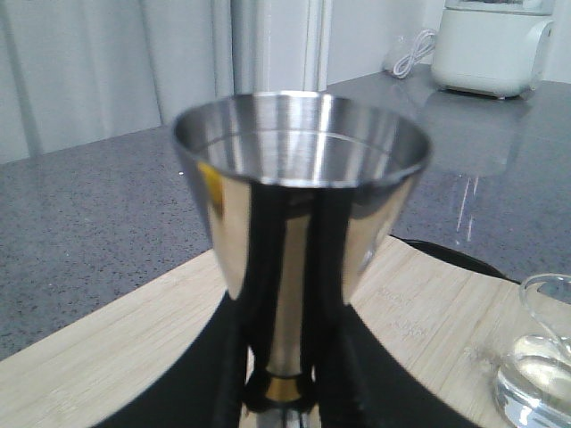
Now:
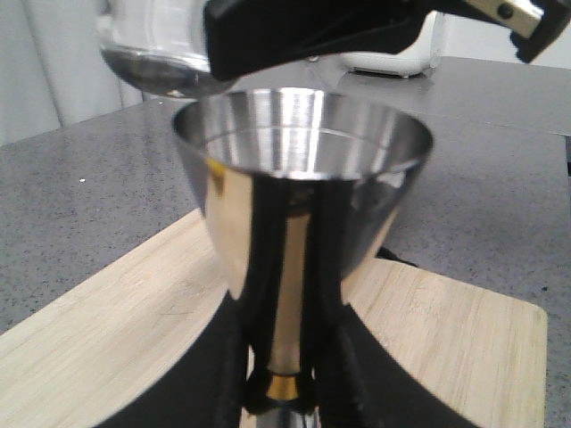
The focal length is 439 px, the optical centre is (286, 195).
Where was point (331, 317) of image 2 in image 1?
on the gripper
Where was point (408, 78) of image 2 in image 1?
[504, 99]
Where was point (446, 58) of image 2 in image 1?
[546, 82]
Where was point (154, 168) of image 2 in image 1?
hidden
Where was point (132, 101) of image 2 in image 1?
hidden
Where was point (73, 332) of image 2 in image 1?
[178, 307]
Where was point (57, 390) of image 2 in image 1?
[164, 360]
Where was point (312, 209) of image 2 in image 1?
moved
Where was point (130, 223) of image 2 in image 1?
hidden
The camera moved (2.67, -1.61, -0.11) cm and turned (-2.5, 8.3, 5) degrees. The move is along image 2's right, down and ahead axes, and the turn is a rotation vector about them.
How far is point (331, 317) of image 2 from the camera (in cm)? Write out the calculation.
Match in image 1: it moves with the camera, so can't triangulate
Estimated depth ≈ 8.4 cm
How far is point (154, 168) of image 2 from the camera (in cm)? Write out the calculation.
Match in image 1: hidden, so can't triangulate
Estimated depth ≈ 50.5 cm
